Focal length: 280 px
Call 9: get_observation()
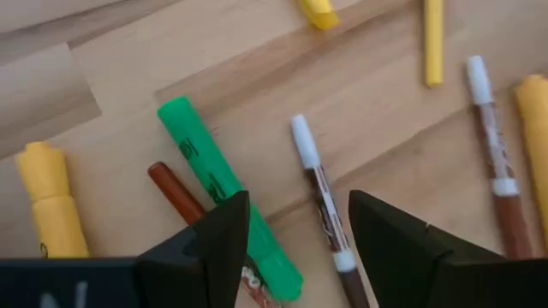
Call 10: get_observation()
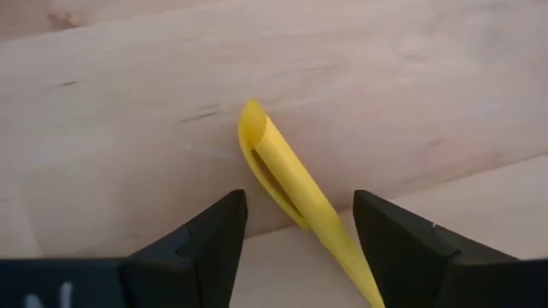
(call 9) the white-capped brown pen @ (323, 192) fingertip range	2 in
